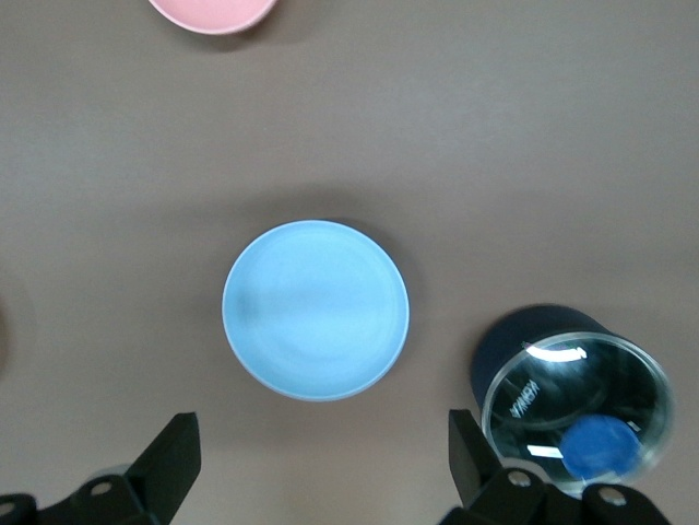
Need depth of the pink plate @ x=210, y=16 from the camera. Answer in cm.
40.0 centimetres
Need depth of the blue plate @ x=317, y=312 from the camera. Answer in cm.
47.8 centimetres
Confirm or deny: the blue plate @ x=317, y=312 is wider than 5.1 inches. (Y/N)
Y
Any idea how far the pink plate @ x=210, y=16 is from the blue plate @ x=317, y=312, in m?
0.316 metres
